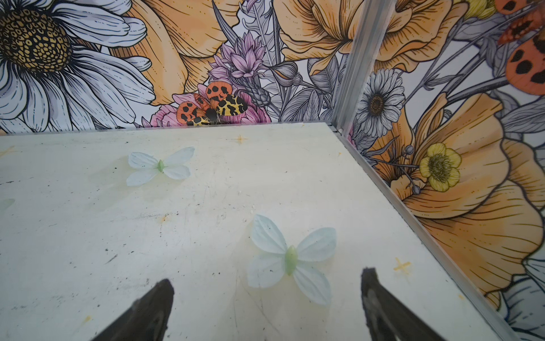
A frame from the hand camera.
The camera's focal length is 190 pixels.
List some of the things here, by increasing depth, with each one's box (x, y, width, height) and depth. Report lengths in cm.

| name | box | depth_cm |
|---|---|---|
| pale blue butterfly | [247, 215, 90, 90] | 20.1 |
| pale blue butterfly | [126, 147, 69, 39] | 31.0 |

